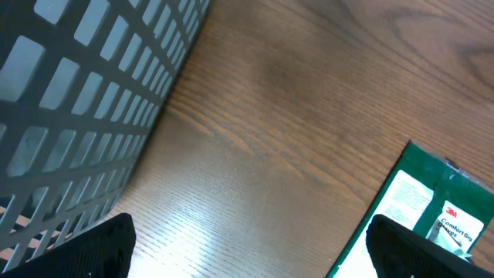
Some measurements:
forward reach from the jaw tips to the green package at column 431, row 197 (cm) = 18.4
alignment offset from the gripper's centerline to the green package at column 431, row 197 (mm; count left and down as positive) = (-235, 135)
